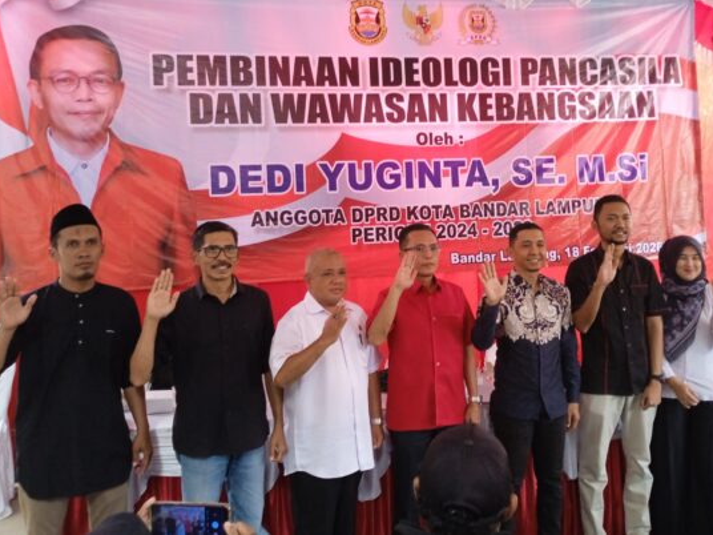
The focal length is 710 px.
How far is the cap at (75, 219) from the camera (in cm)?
271.0
